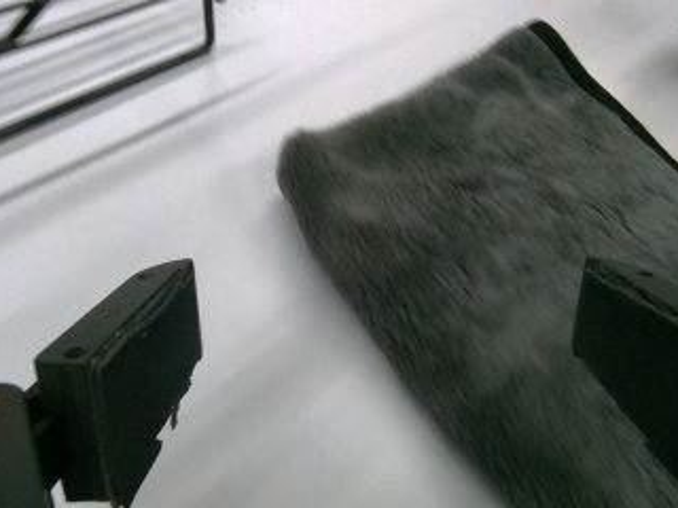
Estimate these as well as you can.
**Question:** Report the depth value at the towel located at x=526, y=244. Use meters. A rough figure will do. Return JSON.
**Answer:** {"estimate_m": 0.16}

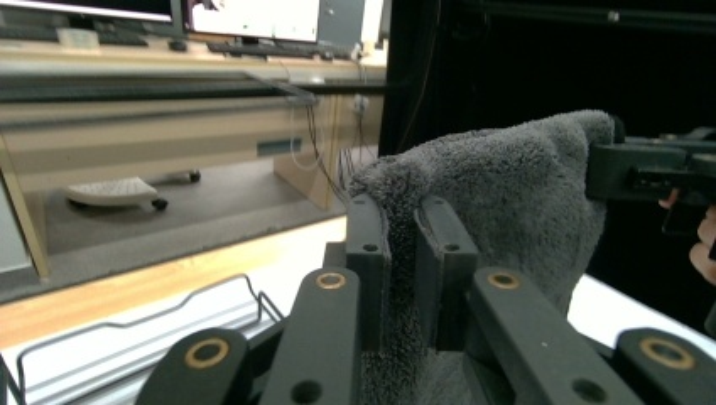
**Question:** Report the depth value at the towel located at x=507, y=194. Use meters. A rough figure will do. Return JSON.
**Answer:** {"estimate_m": 0.14}

